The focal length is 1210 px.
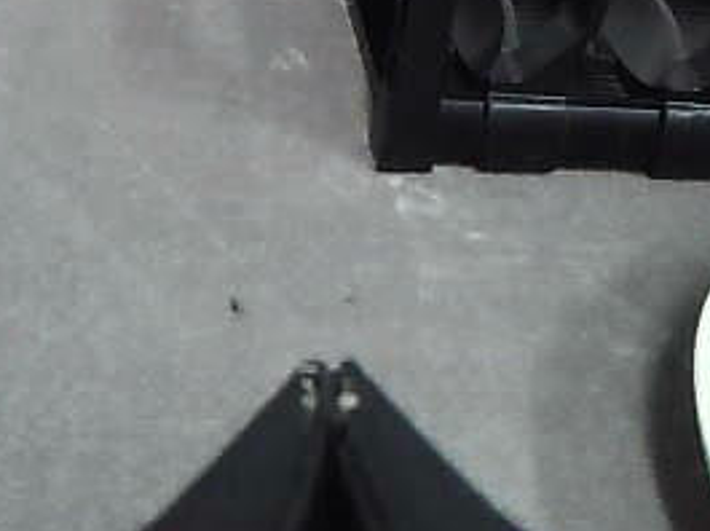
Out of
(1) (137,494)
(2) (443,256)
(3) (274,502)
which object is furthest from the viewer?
(2) (443,256)

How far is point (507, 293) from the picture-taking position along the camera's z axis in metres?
0.31

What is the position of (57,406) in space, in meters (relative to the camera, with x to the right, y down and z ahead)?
(-0.062, 0.029, 0.257)

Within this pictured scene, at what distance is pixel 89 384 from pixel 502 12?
172mm

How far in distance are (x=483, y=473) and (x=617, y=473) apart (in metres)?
0.03

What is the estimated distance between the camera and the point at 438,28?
1.029 ft

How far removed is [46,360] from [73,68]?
114mm

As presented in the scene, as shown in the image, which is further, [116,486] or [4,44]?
[4,44]

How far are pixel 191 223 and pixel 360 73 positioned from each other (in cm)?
9.2

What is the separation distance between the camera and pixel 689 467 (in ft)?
0.90

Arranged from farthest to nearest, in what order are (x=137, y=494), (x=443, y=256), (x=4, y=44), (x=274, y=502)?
(x=4, y=44) > (x=443, y=256) > (x=137, y=494) > (x=274, y=502)

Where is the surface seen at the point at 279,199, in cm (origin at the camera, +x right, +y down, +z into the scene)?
(-2.0, -1.7, 32.0)

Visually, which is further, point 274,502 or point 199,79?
point 199,79

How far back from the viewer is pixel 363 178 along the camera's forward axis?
33.3cm

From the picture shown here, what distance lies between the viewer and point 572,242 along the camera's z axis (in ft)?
1.07

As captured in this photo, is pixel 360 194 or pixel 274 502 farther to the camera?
pixel 360 194

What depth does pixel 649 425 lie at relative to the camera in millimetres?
283

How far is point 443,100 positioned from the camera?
0.33m

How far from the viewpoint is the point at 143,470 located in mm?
249

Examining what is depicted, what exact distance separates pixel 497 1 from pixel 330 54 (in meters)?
0.05

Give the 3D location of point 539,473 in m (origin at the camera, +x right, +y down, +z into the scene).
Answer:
(0.039, 0.044, 0.266)

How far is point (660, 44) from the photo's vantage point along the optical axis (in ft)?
1.20

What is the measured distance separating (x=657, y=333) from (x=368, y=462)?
21.4cm
